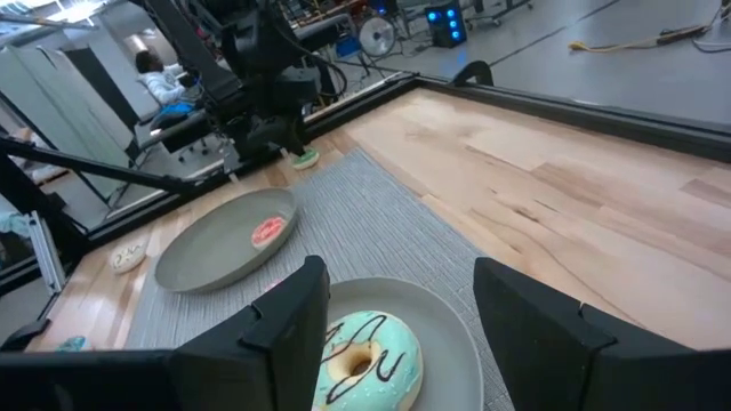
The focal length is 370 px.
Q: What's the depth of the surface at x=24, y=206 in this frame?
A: 60.7 centimetres
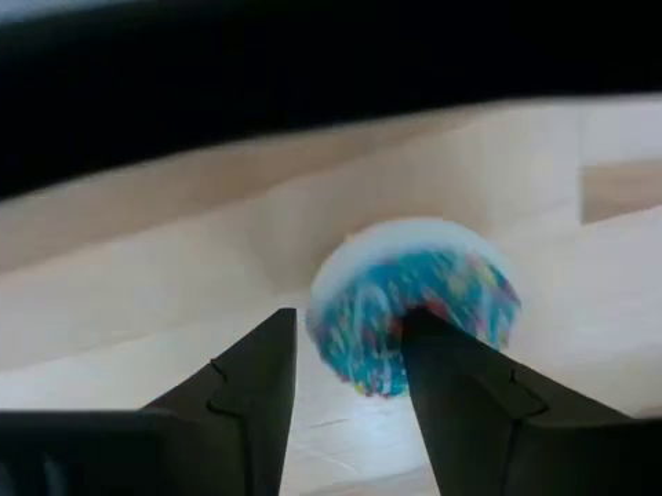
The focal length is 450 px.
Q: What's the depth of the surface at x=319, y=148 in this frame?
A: 10.8 centimetres
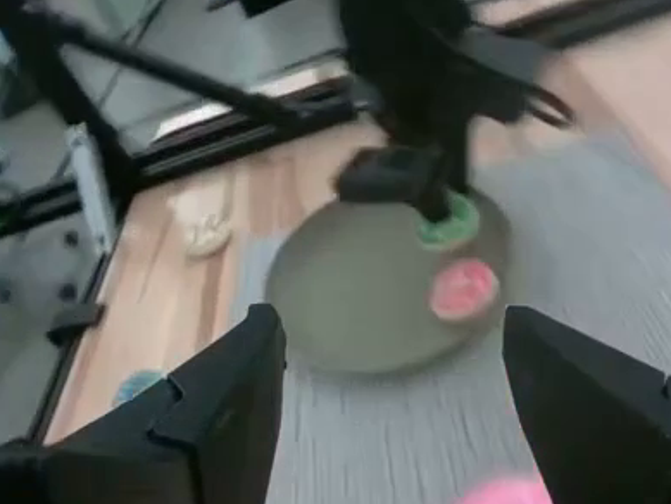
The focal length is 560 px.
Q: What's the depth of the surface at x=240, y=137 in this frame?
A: 67.5 centimetres
